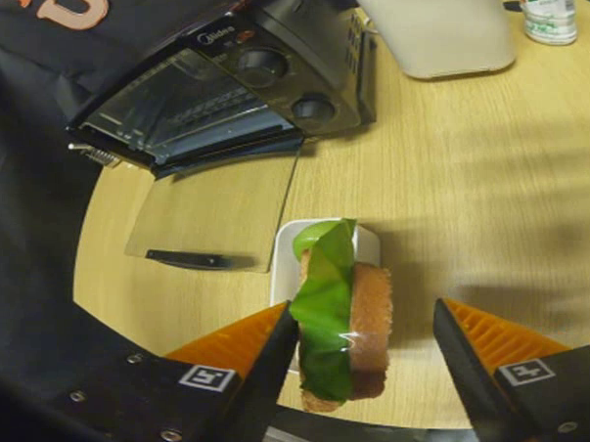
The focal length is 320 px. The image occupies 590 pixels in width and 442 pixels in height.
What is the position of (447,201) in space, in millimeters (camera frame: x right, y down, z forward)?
(121, -17, 235)

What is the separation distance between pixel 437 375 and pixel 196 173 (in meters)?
0.422

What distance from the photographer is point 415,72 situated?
0.275 m

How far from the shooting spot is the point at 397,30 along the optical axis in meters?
0.226

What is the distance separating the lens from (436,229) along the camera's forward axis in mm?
234

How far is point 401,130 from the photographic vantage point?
0.285m

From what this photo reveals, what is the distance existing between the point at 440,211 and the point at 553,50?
254mm

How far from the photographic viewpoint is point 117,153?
428mm

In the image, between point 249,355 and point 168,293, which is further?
point 168,293

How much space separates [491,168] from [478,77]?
127 mm

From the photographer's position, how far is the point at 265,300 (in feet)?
0.993

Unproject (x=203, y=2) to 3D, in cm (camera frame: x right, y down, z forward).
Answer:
(-27.5, -61.1, 60.2)

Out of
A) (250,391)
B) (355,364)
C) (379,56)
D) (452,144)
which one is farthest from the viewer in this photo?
(379,56)

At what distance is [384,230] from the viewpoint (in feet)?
0.851

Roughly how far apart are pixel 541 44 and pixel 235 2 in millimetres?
320

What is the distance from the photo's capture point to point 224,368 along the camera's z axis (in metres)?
0.092

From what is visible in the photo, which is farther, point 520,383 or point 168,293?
point 168,293

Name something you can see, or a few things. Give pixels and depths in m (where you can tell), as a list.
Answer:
- white dish (288, 264): 0.251 m
- white toaster (437, 15): 0.193 m
- wooden table (560, 156): 0.187 m
- sandwich (346, 313)
- toaster oven (227, 78)
